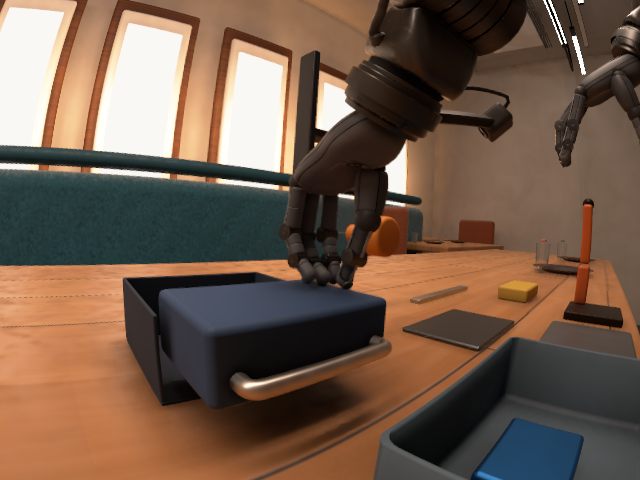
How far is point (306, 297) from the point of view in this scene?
0.693 ft

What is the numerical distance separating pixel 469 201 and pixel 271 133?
293.5cm

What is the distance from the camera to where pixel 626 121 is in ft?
8.210

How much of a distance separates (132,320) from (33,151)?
58.97 inches

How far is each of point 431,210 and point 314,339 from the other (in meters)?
4.715

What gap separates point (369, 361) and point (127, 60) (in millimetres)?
2364

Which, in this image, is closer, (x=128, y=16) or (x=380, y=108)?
(x=380, y=108)

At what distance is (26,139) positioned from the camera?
1.361 metres

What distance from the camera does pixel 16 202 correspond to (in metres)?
1.019

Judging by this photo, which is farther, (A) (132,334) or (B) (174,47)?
(B) (174,47)

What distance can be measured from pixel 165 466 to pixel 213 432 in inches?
1.57

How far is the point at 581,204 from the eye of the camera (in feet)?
9.953

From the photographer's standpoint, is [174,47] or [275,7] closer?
[174,47]

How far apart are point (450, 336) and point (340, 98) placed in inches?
119.76

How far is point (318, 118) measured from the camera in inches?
112.37

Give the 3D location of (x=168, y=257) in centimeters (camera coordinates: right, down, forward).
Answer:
(-75.6, 8.7, 154.6)

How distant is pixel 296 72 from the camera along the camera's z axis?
9.371 feet

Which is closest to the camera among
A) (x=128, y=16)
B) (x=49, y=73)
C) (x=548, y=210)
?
(x=49, y=73)

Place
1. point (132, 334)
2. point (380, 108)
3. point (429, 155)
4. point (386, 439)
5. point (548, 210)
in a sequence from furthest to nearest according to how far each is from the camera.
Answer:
1. point (429, 155)
2. point (548, 210)
3. point (132, 334)
4. point (380, 108)
5. point (386, 439)

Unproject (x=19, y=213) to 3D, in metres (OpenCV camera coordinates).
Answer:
(-1.310, -0.116, 1.033)

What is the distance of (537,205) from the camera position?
346.5 cm

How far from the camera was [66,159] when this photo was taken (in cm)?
119.9

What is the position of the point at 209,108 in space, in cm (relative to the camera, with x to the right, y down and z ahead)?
(-85.4, -101.7, 234.5)
